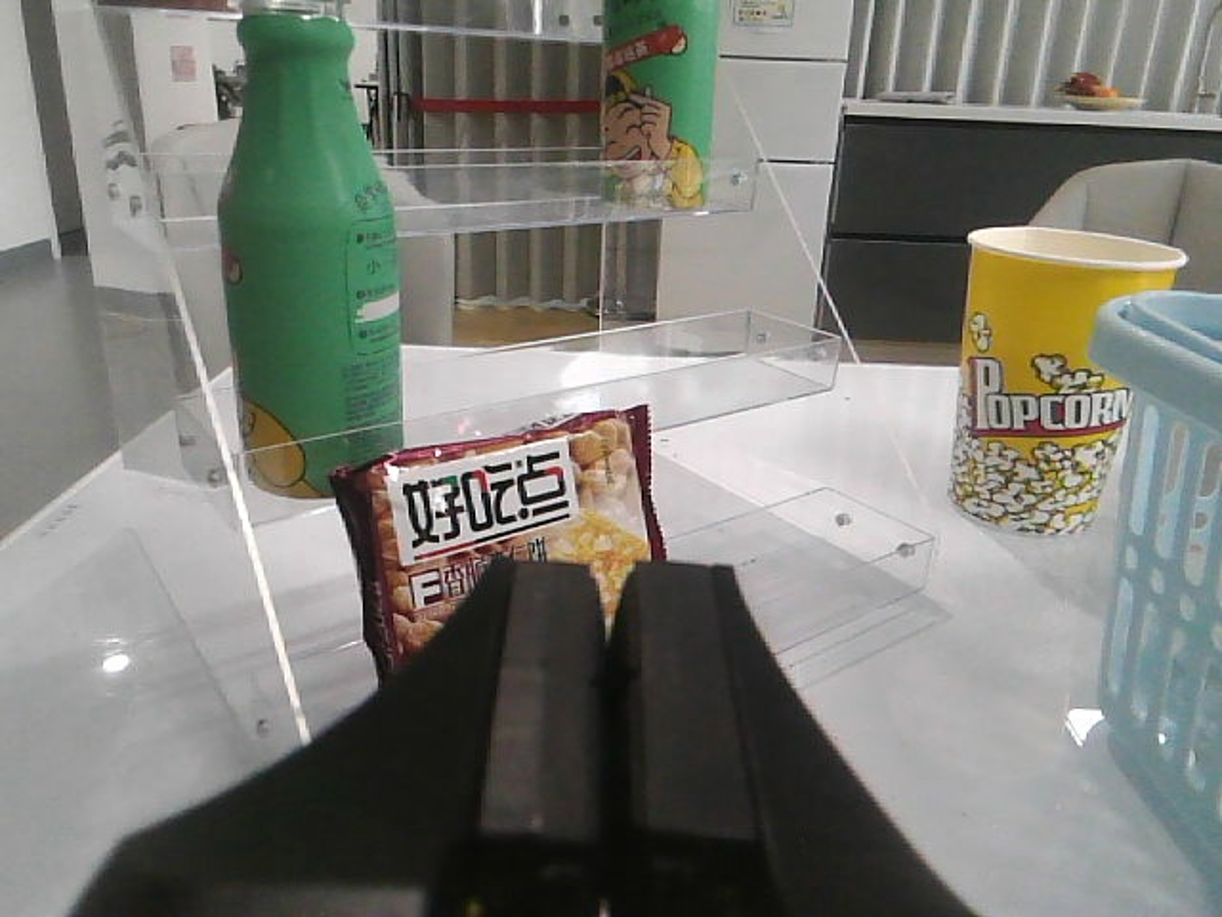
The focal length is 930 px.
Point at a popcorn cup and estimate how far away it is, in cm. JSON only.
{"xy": [1051, 373], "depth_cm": 54.7}
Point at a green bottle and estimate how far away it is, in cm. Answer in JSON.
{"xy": [308, 251], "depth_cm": 34.2}
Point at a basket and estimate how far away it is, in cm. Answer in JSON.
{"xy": [1165, 554], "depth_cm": 35.2}
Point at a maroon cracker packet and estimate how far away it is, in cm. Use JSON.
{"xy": [506, 526], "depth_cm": 36.7}
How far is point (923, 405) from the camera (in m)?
0.819
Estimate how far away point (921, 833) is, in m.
0.355
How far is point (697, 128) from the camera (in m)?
0.532
